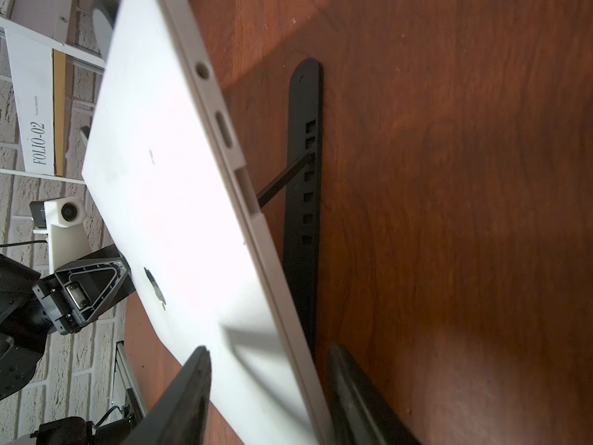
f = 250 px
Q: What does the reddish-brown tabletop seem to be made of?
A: It seems to be made of wood or a wood-look material.
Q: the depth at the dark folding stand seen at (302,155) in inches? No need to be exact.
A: That's 7 inches.
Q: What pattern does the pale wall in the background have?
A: Brick
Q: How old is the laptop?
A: Can't tell from the photo.
